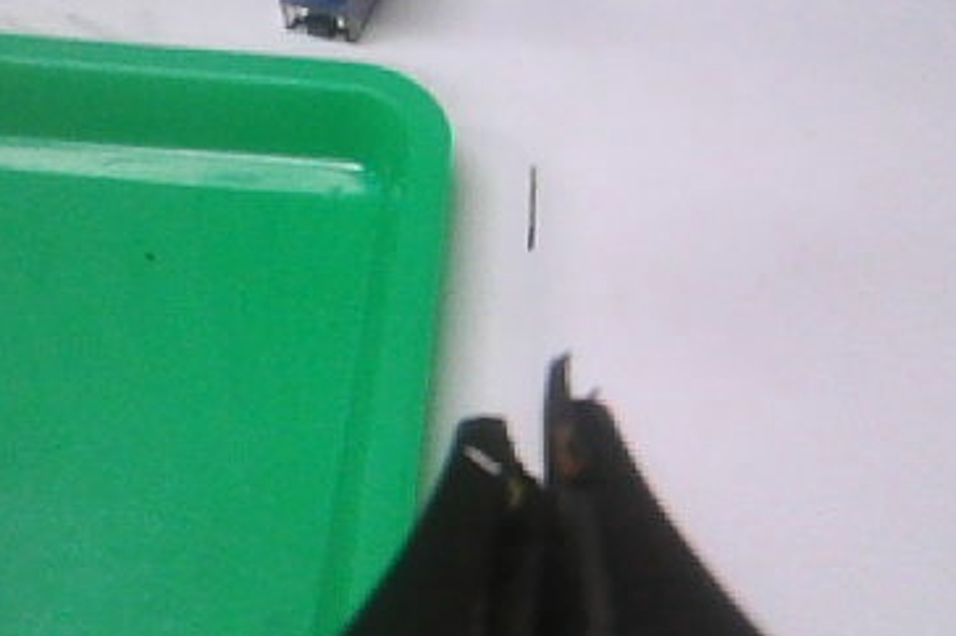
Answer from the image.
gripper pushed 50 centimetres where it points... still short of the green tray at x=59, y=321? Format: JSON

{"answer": false}

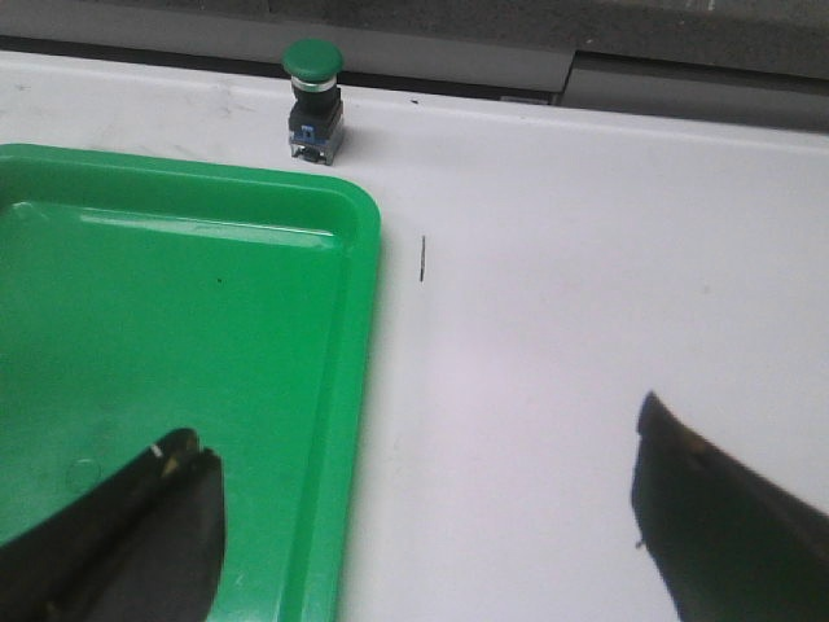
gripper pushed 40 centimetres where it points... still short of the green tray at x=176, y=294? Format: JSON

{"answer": false}

